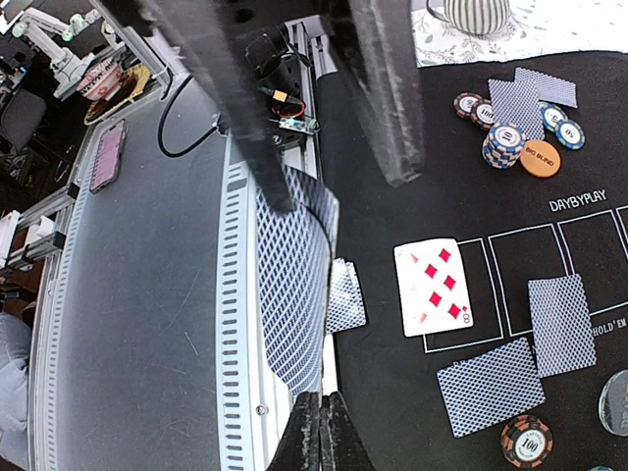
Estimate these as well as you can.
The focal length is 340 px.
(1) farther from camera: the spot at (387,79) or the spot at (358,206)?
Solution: spot at (358,206)
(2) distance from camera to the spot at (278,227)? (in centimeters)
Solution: 10.9
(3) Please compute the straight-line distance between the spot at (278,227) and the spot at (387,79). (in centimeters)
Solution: 6.1
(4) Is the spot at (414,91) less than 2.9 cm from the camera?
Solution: No.
